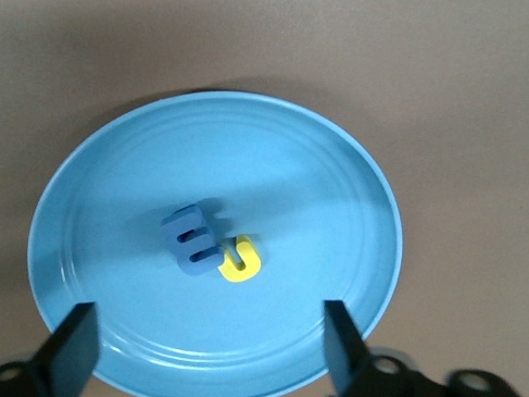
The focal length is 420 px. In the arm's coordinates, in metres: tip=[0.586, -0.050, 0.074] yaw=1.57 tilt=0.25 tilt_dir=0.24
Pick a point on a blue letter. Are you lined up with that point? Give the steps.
Blue letter: at (191, 239)
Going straight down, the gripper lands at: (209, 225)
Offset right in the image ≈ -0.010 m
Offset up in the image ≈ -0.005 m
Image right, in the arm's axes = (cos(yaw), sin(yaw)) = (cos(1.57), sin(1.57)) = (0.001, 1.000)
Image up, in the arm's axes = (-sin(yaw), cos(yaw)) = (-1.000, 0.001)
Move = offset right · image right + offset up · image up = -0.010 · (0.001, 1.000) + (-0.005) · (-1.000, 0.001) = (0.005, -0.010) m
New position = tip + move = (0.586, -0.050) + (0.005, -0.010) = (0.591, -0.060) m
Length of the move = √(0.005² + (-0.010)²) = 0.011 m
Lined up (within 0.02 m)? 0.011 < 0.02, so yes
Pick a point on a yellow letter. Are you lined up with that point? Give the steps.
Yellow letter: at (239, 260)
Going straight down, the gripper lands at: (209, 225)
Offset right in the image ≈ 0.016 m
Offset up in the image ≈ -0.028 m
Image right, in the arm's axes = (cos(yaw), sin(yaw)) = (cos(1.57), sin(1.57)) = (0.001, 1.000)
Image up, in the arm's axes = (-sin(yaw), cos(yaw)) = (-1.000, 0.001)
Move = offset right · image right + offset up · image up = 0.016 · (0.001, 1.000) + (-0.028) · (-1.000, 0.001) = (0.028, 0.016) m
New position = tip + move = (0.586, -0.050) + (0.028, 0.016) = (0.614, -0.034) m
Length of the move = √(0.028² + 0.016²) = 0.032 m
Lined up (within 0.02 m)? 0.032 ≥ 0.02, so no
